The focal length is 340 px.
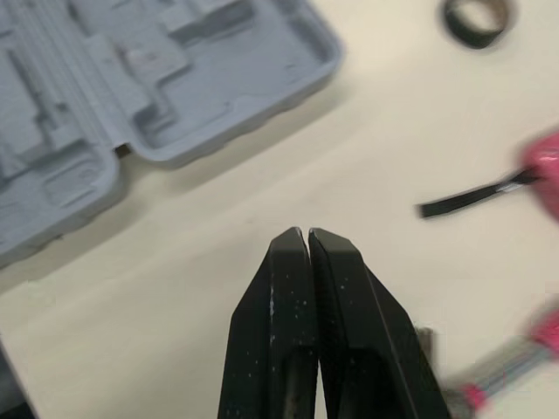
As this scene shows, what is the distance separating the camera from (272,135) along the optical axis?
0.181 m

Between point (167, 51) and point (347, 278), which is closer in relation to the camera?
point (347, 278)

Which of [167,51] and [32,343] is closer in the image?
[32,343]

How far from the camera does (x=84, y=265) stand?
0.160m

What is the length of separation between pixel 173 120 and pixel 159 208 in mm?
46

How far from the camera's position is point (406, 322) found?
0.215ft

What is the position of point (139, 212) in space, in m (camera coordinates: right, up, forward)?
(-0.069, 0.000, 0.168)

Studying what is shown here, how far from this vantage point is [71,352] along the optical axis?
0.497 feet

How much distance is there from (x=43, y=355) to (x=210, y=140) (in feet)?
0.400

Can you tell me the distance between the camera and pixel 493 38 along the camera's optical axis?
0.665 ft

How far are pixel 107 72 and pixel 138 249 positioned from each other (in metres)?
0.091

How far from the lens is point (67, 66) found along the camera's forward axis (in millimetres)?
167

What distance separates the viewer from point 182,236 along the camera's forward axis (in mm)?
166

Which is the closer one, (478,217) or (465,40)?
(478,217)

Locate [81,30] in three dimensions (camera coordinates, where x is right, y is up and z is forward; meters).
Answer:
(-0.106, 0.098, 0.181)

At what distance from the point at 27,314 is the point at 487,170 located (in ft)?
0.782

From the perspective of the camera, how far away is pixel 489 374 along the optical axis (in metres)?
0.155

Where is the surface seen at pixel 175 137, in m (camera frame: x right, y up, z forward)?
(-0.052, 0.037, 0.170)

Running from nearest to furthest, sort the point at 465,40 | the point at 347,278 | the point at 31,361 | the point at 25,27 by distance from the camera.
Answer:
the point at 347,278
the point at 31,361
the point at 25,27
the point at 465,40

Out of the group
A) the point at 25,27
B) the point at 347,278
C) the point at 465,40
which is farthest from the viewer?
the point at 465,40

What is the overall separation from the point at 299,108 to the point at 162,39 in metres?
0.085

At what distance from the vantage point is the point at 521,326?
6.44 inches

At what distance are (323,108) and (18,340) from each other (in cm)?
18.5
